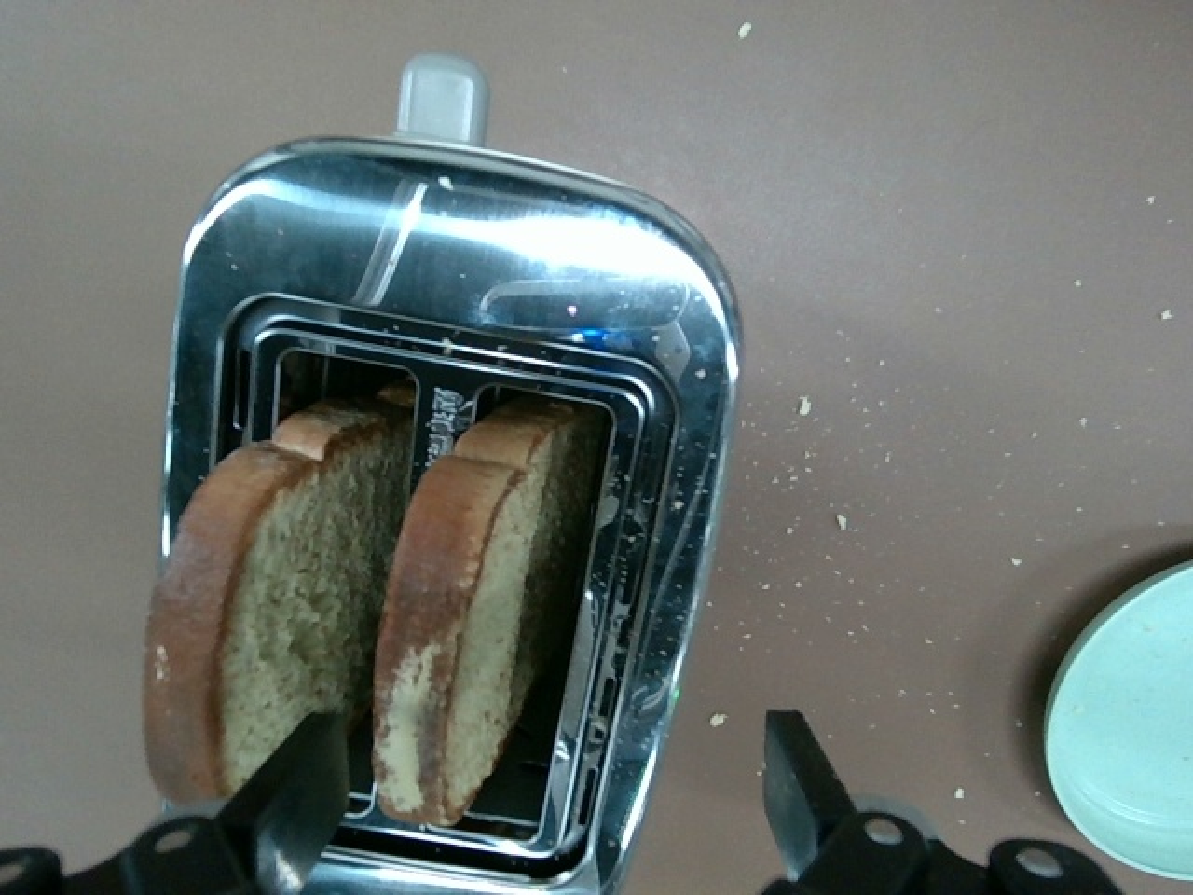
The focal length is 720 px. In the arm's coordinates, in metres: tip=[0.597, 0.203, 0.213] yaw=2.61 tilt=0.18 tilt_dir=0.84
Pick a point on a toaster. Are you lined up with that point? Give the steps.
Toaster: pixel (433, 260)
Spot straight below the gripper: (571, 638)
Error right in the image ≈ -0.031 m
Error up in the image ≈ 0.104 m
Image right, in the arm's axes = (cos(yaw), sin(yaw)) = (cos(2.61), sin(2.61)) = (-0.862, 0.507)
Image up, in the arm's axes = (-sin(yaw), cos(yaw)) = (-0.507, -0.862)
Move = error right × image right + error up × image up = -0.031 × (-0.862, 0.507) + 0.104 × (-0.507, -0.862) = (-0.026, -0.105) m
New position = tip + move = (0.597, 0.203) + (-0.026, -0.105) = (0.571, 0.098) m
Length of the move = √((-0.026)² + (-0.105)²) = 0.108 m
Lined up (within 0.02 m)? 0.108 ≥ 0.02, so no
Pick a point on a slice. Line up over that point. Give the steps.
Slice: pixel (491, 554)
Spot straight below the gripper: (571, 638)
Error right in the image ≈ -0.014 m
Error up in the image ≈ 0.040 m
Image right, in the arm's axes = (cos(yaw), sin(yaw)) = (cos(2.61), sin(2.61)) = (-0.862, 0.507)
Image up, in the arm's axes = (-sin(yaw), cos(yaw)) = (-0.507, -0.862)
Move = error right × image right + error up × image up = -0.014 × (-0.862, 0.507) + 0.040 × (-0.507, -0.862) = (-0.008, -0.042) m
New position = tip + move = (0.597, 0.203) + (-0.008, -0.042) = (0.589, 0.161) m
Length of the move = √((-0.008)² + (-0.042)²) = 0.043 m
Lined up before the move (within 0.02 m)? 0.043 ≥ 0.02, so no
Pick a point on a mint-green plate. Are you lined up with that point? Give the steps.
Mint-green plate: pixel (1121, 703)
Spot straight below the gripper: (571, 638)
Error right in the image ≈ 0.289 m
Error up in the image ≈ -0.140 m
Image right, in the arm's axes = (cos(yaw), sin(yaw)) = (cos(2.61), sin(2.61)) = (-0.862, 0.507)
Image up, in the arm's axes = (-sin(yaw), cos(yaw)) = (-0.507, -0.862)
Move = error right × image right + error up × image up = 0.289 × (-0.862, 0.507) + (-0.140) × (-0.507, -0.862) = (-0.178, 0.267) m
New position = tip + move = (0.597, 0.203) + (-0.178, 0.267) = (0.419, 0.470) m
Length of the move = √((-0.178)² + 0.267²) = 0.321 m
Lined up (within 0.02 m)? 0.321 ≥ 0.02, so no
